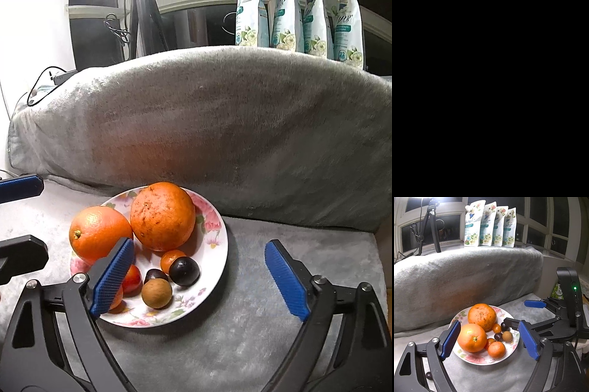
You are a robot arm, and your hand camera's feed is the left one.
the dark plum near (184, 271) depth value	15.0 cm
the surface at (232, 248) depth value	19.9 cm
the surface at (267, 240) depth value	19.8 cm
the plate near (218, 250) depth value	17.0 cm
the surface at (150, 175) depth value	23.0 cm
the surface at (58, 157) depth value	27.0 cm
